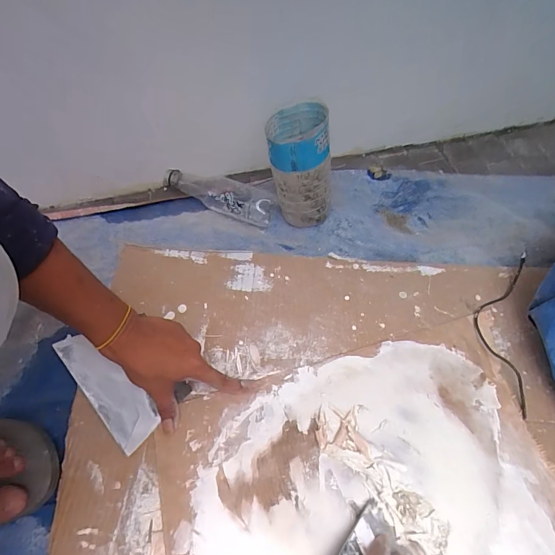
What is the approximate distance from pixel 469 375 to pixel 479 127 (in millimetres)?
478

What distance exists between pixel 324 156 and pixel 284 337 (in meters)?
0.25

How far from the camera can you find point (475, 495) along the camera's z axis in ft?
1.29

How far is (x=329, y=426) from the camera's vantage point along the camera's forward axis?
1.431ft

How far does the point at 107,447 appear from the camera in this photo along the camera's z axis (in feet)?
1.45

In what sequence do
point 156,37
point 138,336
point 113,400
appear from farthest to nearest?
point 113,400
point 138,336
point 156,37

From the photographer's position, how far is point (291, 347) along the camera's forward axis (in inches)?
19.70

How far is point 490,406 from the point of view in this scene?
0.44 metres

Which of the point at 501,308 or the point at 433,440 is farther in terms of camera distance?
the point at 501,308

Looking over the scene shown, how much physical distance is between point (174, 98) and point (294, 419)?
39.6cm

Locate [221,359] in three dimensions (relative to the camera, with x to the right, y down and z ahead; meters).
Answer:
(-0.073, 0.107, 0.495)

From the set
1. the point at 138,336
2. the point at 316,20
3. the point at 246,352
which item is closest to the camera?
the point at 316,20

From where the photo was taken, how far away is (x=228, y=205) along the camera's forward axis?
59.2cm

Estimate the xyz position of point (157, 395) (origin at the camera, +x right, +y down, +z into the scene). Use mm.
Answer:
(-135, 133, 429)

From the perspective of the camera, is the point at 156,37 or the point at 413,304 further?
the point at 413,304

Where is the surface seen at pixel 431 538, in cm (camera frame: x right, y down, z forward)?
(15.2, 25.7, 37.4)

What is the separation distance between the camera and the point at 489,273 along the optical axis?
0.53 meters

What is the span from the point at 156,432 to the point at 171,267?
226 mm

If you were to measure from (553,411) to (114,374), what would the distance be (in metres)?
0.51

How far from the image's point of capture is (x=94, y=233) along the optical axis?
615 mm

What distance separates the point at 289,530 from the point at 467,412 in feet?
0.78

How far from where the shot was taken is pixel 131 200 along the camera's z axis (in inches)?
26.27
